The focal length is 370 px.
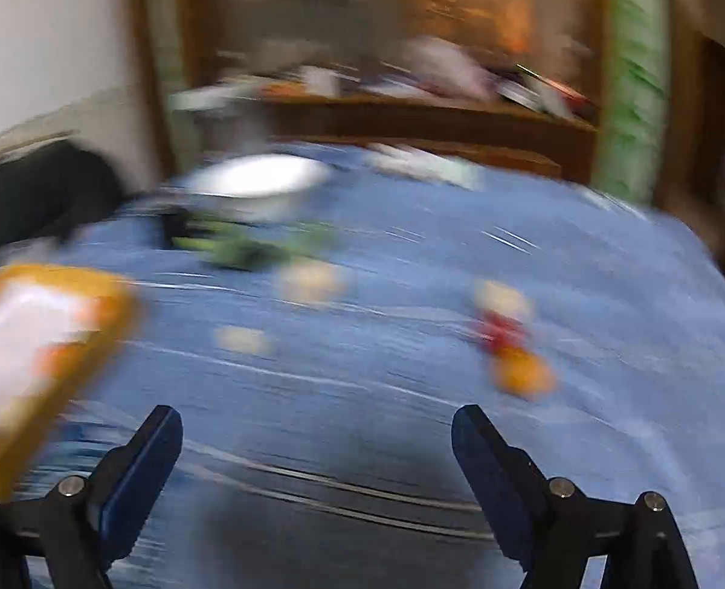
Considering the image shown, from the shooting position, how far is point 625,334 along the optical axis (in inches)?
10.50

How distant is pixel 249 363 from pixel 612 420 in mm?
259

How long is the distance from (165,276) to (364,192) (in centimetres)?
28.0

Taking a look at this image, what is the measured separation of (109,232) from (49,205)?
2.456 ft

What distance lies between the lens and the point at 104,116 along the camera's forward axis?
1135mm

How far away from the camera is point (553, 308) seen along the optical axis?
296 mm

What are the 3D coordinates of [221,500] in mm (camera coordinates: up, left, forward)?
(-111, 73, 167)

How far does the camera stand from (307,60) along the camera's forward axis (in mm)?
1006

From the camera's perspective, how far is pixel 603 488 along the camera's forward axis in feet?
0.534

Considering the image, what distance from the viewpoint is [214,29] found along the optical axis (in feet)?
3.271

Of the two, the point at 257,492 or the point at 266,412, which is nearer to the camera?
the point at 257,492

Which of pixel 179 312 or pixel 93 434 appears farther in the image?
pixel 179 312

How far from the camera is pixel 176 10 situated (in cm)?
83.2

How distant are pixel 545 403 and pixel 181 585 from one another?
0.783ft

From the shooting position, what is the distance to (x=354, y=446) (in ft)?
0.652

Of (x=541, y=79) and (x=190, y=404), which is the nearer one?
(x=190, y=404)

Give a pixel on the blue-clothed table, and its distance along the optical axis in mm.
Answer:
(380, 408), 221 mm

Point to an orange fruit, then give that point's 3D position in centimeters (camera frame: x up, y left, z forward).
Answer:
[524,373], at (-4.8, -10.4, 21.7)

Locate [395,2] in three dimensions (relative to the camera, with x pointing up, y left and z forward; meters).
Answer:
(0.814, -0.123, 0.803)

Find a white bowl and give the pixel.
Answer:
(260, 187)
